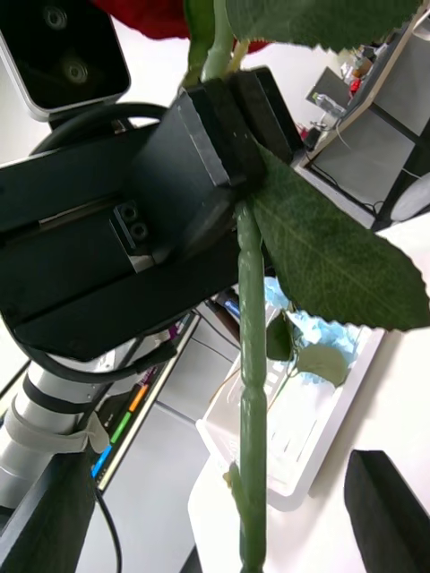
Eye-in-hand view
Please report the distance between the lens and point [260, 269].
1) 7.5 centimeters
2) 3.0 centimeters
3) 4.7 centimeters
1
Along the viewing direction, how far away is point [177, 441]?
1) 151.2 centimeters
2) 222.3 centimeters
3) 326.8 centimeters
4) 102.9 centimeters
2
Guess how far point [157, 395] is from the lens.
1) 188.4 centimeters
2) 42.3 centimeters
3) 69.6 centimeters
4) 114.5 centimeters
1
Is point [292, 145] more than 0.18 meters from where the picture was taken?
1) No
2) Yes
1
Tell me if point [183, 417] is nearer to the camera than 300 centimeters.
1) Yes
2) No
1
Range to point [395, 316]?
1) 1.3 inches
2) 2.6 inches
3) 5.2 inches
2
